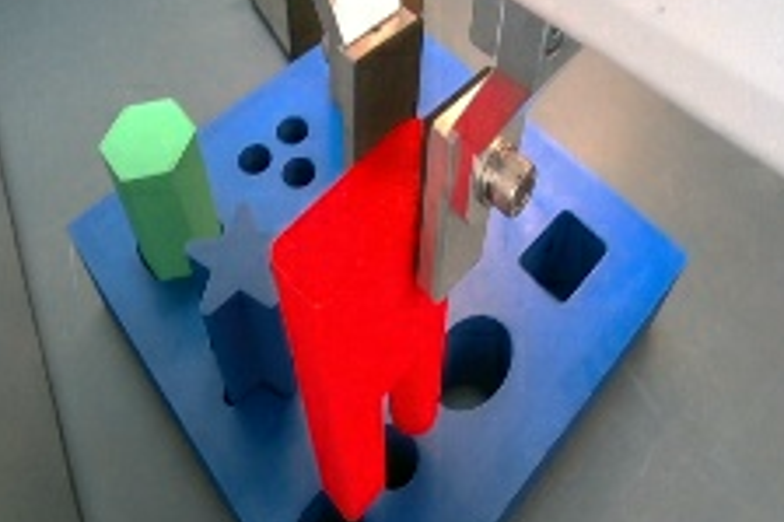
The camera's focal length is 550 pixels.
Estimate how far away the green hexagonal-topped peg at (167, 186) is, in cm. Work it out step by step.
Actual size ≈ 3.5 cm
Endpoints: (125, 203), (203, 172)
Size in the image = sqrt((203 - 125)^2 + (203 - 172)^2) = 84 px
Distance from the camera = focal length * actual size / size in the image = 550 * 3.5 / 84 = 22.9 cm
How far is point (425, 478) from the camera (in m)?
0.228
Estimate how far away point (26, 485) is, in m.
0.252
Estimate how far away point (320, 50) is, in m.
0.346
